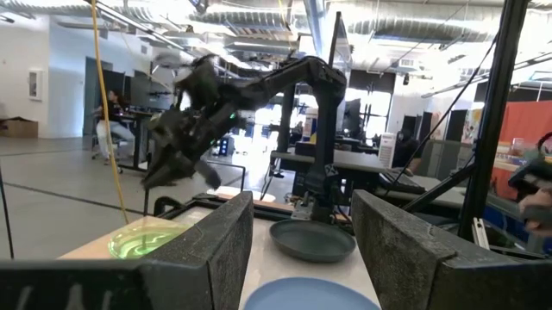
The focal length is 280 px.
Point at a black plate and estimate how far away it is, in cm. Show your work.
Location: (313, 241)
Endpoints: (271, 234), (353, 248)
Apparent size = √((353 - 271)² + (248 - 234)²) = 83 px
Actual size ≈ 18.9 cm
Distance = focal length × actual size / apparent size = 280 × 18.9 / 83 = 63.8 cm
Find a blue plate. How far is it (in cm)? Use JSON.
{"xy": [291, 293], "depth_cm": 43.0}
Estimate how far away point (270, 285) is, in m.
0.430
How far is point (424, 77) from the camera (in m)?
4.870
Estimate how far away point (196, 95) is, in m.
0.473
